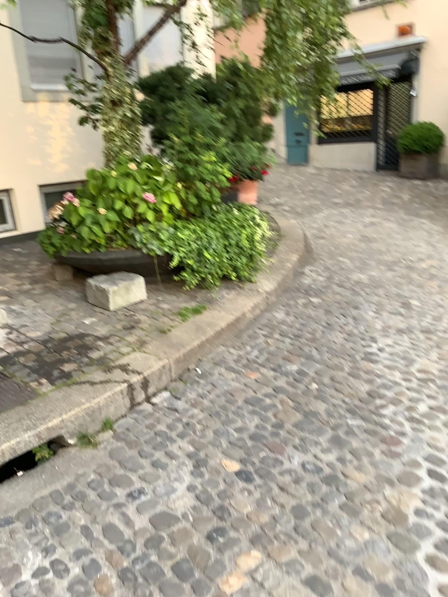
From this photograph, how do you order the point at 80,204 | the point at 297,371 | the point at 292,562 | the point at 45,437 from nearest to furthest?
the point at 292,562
the point at 45,437
the point at 297,371
the point at 80,204

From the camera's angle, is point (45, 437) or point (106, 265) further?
point (106, 265)

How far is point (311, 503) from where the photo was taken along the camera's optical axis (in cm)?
210

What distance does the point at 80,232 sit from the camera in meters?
4.20

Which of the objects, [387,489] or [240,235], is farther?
[240,235]

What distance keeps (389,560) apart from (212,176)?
3232 millimetres

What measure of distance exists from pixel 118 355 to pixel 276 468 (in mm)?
1469

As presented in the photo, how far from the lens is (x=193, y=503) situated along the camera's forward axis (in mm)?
2153

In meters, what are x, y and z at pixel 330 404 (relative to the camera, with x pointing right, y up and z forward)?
(0.60, -0.60, 2.84)

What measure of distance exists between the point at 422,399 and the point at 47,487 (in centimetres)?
202

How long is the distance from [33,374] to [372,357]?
86.2 inches

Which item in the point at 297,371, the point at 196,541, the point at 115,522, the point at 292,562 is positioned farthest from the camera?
the point at 297,371

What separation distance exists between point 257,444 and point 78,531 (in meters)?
0.92

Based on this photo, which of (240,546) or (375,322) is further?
(375,322)

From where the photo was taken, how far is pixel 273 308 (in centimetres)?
434

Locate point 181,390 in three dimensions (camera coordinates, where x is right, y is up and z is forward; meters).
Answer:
(-0.26, -0.58, 3.17)

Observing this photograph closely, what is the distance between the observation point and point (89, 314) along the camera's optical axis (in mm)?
4034

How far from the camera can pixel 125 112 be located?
486 cm

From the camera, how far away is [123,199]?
4226 millimetres

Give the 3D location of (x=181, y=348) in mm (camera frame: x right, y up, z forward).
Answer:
(-293, -346, 3506)

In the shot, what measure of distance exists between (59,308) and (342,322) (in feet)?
7.63

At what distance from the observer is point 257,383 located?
316 centimetres

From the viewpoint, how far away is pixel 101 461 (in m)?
2.52
